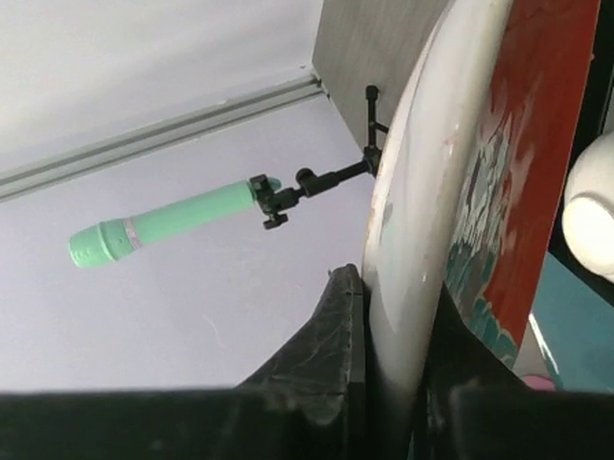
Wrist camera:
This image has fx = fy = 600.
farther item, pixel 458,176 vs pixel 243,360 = pixel 243,360
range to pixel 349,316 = 112 millimetres
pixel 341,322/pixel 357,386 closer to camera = pixel 357,386
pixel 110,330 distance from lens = 857 millimetres
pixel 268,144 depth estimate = 982 millimetres
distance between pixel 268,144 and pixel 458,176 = 902 millimetres
